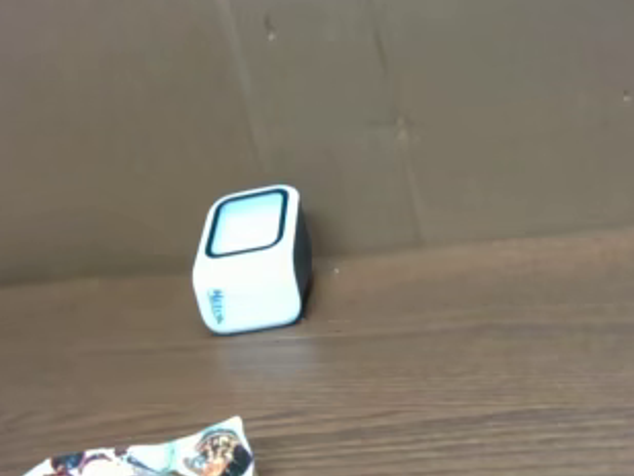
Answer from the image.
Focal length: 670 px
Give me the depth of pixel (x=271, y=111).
65.0 cm

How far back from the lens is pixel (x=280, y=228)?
57.7 cm

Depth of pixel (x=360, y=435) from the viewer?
40.1 cm

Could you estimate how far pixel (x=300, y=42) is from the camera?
61.1 cm

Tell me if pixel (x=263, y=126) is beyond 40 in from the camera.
no

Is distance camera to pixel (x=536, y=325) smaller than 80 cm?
yes

